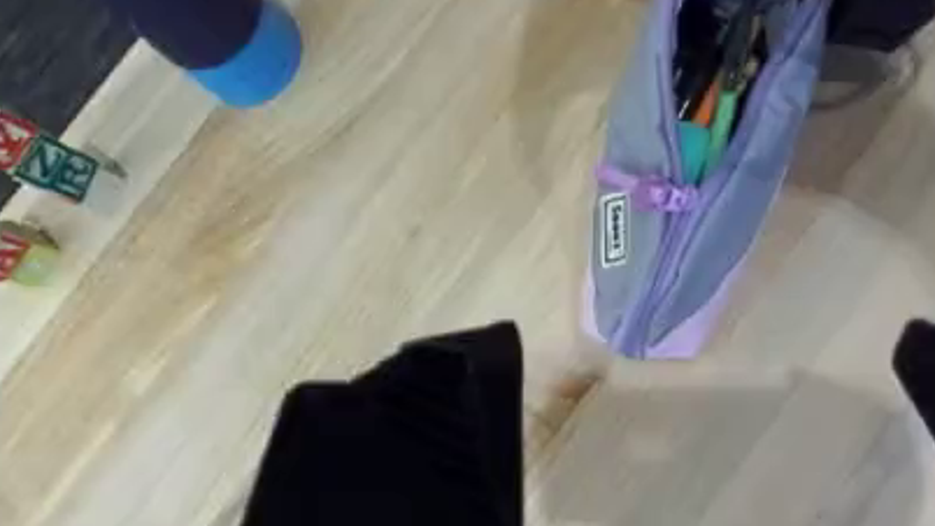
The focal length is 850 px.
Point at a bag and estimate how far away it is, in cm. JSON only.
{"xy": [675, 222], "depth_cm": 40.6}
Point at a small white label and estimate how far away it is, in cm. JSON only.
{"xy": [612, 203], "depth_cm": 45.2}
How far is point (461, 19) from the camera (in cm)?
55.4
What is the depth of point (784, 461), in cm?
45.9
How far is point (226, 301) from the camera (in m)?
0.545
